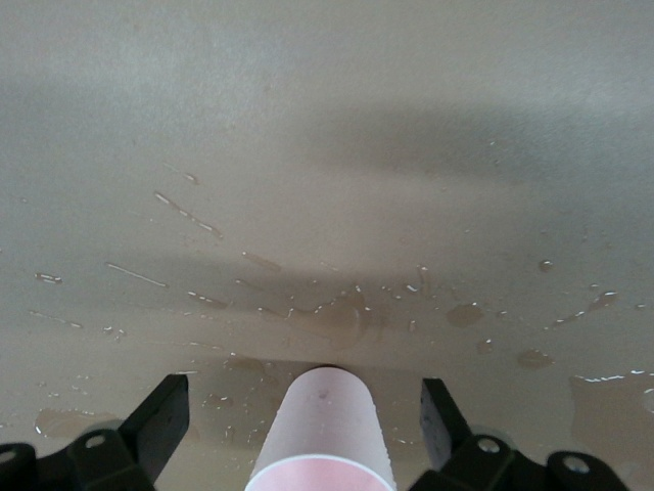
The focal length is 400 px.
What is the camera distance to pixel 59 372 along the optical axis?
0.874 ft

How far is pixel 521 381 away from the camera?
0.856 ft

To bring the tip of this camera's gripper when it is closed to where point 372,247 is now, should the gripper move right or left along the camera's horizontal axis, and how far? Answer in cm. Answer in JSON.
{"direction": "right", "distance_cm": 3.5}

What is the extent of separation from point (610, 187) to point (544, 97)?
0.07m

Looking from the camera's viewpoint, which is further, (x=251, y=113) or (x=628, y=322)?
(x=628, y=322)

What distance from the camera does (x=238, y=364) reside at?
26.1 centimetres

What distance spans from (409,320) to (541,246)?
0.291 feet

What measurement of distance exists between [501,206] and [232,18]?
17.2cm

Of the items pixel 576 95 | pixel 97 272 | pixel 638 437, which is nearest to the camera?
pixel 576 95

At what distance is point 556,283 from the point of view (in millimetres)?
237

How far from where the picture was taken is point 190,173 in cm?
21.9

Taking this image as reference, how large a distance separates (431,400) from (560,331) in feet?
0.52

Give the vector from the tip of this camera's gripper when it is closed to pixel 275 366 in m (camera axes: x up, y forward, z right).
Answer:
(-0.015, 0.097, -0.026)

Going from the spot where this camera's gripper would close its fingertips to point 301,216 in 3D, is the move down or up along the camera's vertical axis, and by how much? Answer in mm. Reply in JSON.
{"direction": "up", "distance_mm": 81}

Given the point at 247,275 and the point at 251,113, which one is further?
the point at 247,275

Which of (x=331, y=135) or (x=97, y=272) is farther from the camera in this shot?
(x=97, y=272)

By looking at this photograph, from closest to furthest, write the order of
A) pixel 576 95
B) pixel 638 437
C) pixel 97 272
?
pixel 576 95 < pixel 97 272 < pixel 638 437

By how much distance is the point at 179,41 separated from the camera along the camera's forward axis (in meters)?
0.20

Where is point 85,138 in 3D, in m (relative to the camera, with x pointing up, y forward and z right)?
(0.061, 0.214, -0.133)

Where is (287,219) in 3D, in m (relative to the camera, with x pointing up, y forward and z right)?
(0.017, 0.227, -0.024)

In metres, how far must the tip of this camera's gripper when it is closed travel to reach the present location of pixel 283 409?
0.07

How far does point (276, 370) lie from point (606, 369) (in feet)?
0.71

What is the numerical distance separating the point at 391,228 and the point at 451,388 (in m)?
0.12

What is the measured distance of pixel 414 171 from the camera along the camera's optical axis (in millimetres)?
216

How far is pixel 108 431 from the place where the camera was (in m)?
0.11

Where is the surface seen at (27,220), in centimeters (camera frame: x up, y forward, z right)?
(1.7, 23.0, -17.8)

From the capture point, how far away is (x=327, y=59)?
19.8cm
